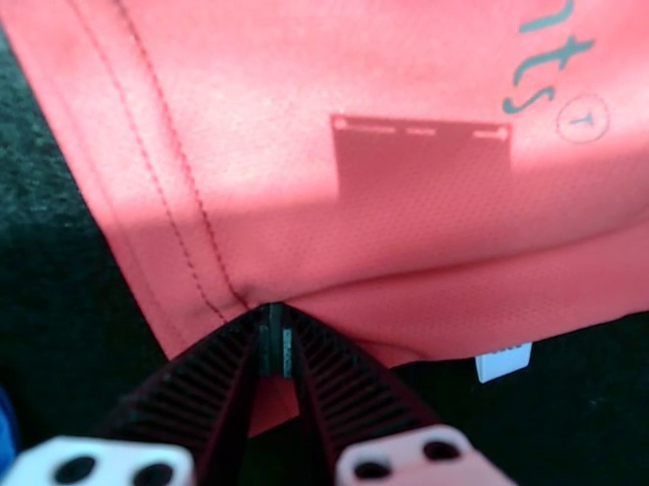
Input: Determine whether pixel 483,91 is positioned at a distance of less than 3 inches from the camera.
Output: No.
Input: does pixel 537,163 sit closer to the lens than pixel 366,393 does
Output: No.
Input: Depth estimate for pixel 636,119, please. Answer in inches.
Output: The estimated depth of pixel 636,119 from the camera is 4.1 inches.
Input: What's the camera depth reading for pixel 402,271? Answer in inches.
Output: The distance from the camera to pixel 402,271 is 4.7 inches.
Input: For this image, is pixel 148,456 less than 1.3 inches away from the camera?
Output: No.
Input: What's the z-distance of pixel 224,376 from the camera? Answer in inches.
Output: The distance between the lens and pixel 224,376 is 3.7 inches.
Input: How far is pixel 148,456 from pixel 224,376? Answer in inches.
Output: Pixel 148,456 and pixel 224,376 are 1.1 inches apart.
